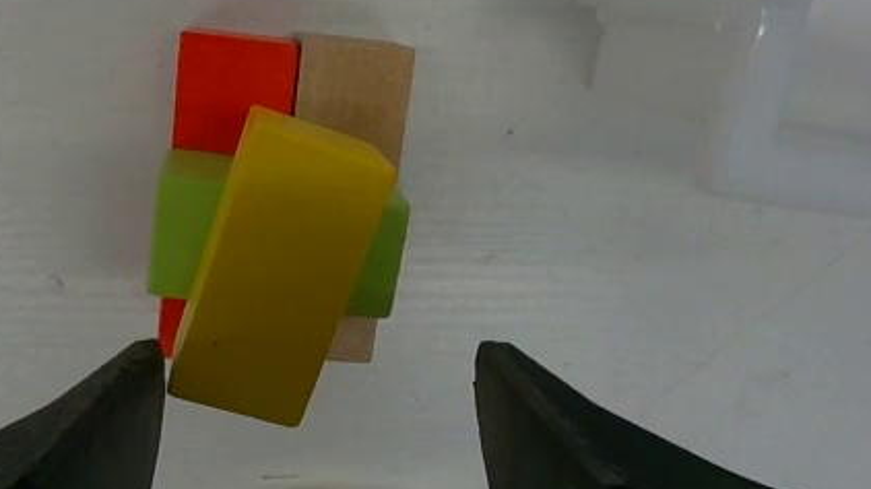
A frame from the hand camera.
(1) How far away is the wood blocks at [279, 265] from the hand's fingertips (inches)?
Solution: 0.8 in
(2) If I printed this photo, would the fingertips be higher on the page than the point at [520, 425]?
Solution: yes
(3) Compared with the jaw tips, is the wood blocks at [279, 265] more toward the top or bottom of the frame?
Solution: top
